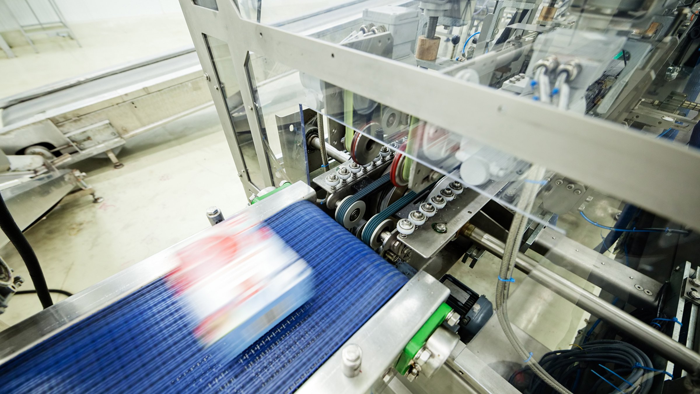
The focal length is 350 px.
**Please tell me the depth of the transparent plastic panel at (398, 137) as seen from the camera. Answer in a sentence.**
From the lens, the transparent plastic panel at (398, 137) is about 74.1 cm away.

